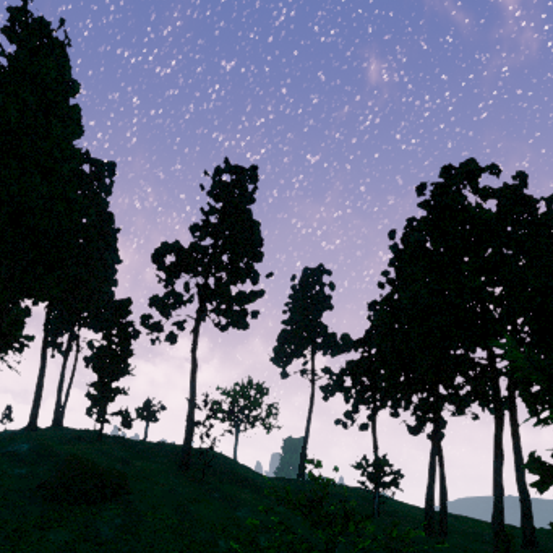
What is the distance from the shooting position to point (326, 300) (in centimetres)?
7750

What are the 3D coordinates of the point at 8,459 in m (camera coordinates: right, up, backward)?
(-22.33, -15.19, -39.01)

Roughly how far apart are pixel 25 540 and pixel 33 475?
9477mm

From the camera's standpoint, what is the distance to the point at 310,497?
158 feet

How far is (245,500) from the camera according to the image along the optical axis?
4122 cm

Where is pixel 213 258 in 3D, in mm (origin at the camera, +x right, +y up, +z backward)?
(-7397, 1971, -59261)

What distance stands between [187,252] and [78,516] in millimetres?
29447

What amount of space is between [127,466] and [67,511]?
11.8 m

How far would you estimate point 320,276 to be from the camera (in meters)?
77.9

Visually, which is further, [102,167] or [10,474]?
[102,167]

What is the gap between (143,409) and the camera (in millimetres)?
59567

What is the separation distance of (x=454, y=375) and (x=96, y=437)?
37.1 meters

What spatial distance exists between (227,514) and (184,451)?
12.2m

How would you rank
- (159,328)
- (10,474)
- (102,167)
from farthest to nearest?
(102,167), (159,328), (10,474)

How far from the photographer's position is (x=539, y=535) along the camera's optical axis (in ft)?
191

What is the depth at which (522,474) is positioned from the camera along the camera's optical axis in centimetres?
4943

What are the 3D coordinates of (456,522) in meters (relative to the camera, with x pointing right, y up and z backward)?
(19.39, -27.03, -57.79)

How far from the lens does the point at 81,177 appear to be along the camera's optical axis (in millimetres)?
65034

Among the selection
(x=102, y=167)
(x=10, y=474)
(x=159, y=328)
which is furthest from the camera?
(x=102, y=167)

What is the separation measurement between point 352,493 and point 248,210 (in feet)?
118

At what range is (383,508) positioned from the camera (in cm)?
5721
